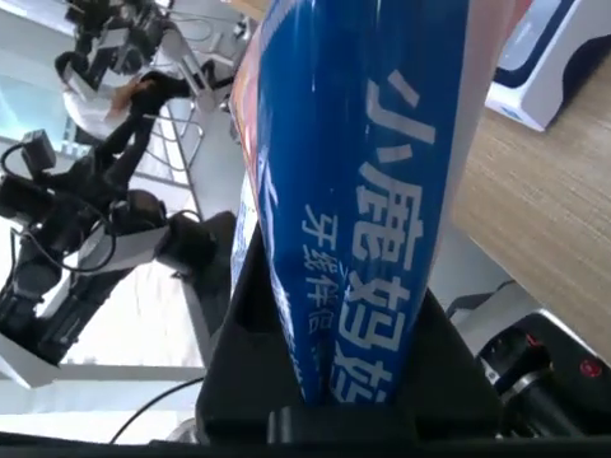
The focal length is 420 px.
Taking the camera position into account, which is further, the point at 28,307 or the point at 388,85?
the point at 28,307

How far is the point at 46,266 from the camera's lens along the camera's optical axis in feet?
1.77

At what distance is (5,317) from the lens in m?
0.57

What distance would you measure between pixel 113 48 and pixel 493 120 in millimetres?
1736

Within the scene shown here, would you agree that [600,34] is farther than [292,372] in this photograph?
Yes

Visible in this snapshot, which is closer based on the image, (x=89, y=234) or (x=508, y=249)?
(x=508, y=249)

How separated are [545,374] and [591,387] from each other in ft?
0.28

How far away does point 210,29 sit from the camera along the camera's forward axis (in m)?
2.83

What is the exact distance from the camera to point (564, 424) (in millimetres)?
777

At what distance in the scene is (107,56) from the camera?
170.7 cm

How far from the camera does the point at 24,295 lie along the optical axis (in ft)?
1.82

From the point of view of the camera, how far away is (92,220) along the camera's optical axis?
21.04 inches

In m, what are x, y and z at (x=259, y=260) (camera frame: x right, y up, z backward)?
(-0.010, -0.007, -0.091)

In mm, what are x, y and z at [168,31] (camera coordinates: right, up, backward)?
(-657, 950, -1958)

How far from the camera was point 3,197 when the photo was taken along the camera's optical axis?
487 mm

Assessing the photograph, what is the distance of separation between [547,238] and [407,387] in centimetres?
32.8

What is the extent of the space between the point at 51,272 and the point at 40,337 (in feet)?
0.41
